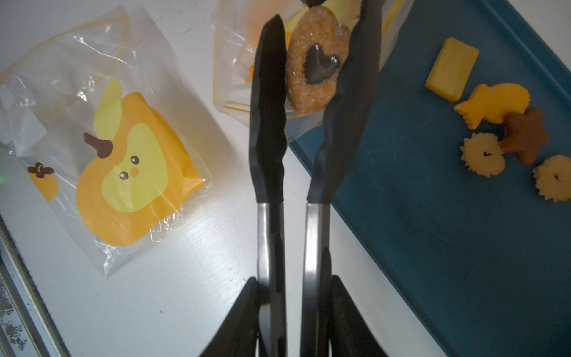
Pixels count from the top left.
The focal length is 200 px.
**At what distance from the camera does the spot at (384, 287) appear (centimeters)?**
The spot at (384, 287) sits about 20.6 cm away.

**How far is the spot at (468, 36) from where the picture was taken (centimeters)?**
Depth: 21.9 cm.

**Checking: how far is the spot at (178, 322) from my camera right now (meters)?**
The depth is 0.206 m.

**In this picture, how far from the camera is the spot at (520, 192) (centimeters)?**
I'd estimate 20.9 cm.

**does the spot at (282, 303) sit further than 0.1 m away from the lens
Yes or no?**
No

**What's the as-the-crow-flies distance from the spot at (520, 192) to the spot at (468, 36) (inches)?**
6.5 in

